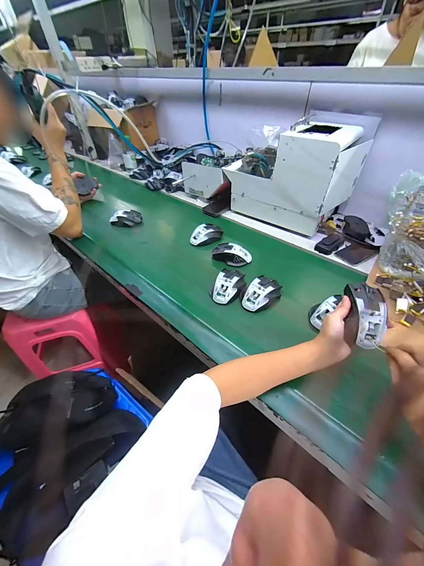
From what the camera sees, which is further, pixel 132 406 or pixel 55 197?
pixel 55 197

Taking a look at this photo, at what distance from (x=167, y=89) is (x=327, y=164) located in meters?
0.95

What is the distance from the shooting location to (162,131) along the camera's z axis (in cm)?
129.1

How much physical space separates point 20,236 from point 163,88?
3.181ft

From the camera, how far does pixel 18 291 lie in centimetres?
76.2

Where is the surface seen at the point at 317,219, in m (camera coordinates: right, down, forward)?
(0.323, -0.196, 0.702)

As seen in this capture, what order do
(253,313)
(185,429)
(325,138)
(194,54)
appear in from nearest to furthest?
(185,429) → (253,313) → (325,138) → (194,54)

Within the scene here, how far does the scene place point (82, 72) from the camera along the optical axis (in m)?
1.19

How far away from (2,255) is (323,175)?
0.98 metres

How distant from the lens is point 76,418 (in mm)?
520

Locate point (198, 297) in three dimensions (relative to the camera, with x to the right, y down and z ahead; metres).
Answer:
(-0.033, 0.036, 0.578)

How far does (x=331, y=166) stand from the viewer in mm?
602

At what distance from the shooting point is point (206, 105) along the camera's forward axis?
3.319 ft

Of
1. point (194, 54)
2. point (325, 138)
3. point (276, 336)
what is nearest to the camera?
point (276, 336)

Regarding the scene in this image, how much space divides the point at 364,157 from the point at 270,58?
77.6cm

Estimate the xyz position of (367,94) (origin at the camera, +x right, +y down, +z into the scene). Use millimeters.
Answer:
(499, -604, 731)

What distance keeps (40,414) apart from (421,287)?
3.064ft

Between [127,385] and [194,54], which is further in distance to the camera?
[194,54]

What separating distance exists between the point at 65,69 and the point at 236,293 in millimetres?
1487

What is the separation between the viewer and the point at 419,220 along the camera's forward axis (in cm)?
51.9

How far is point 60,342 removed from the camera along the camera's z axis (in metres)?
1.47

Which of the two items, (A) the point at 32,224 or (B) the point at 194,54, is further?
(B) the point at 194,54

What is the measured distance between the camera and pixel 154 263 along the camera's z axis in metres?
0.69
